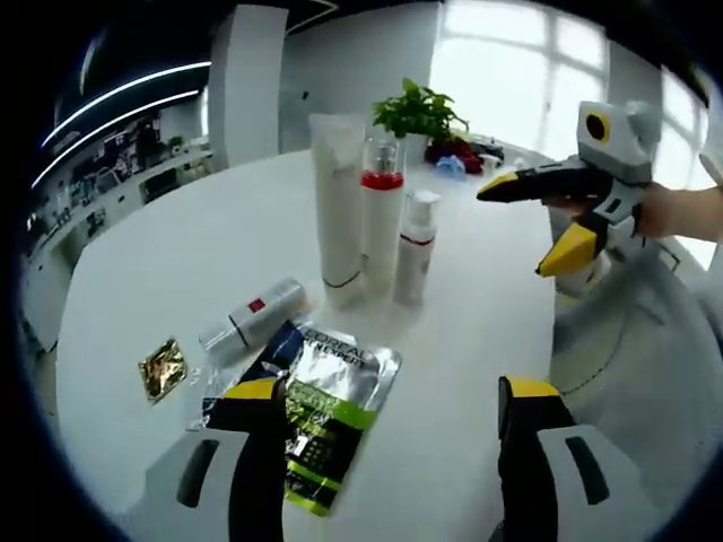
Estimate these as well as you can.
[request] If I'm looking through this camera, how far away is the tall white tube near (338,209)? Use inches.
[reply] Estimated at 7.3in.
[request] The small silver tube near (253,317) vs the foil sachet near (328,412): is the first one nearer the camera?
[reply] No
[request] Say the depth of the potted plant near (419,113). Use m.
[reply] I'd estimate 0.746m.
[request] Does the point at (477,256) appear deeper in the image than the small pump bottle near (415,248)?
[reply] Yes
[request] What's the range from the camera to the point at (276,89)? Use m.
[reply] Roughly 1.869m.
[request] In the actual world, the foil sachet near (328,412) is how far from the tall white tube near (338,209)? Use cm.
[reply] 16.1cm or so.
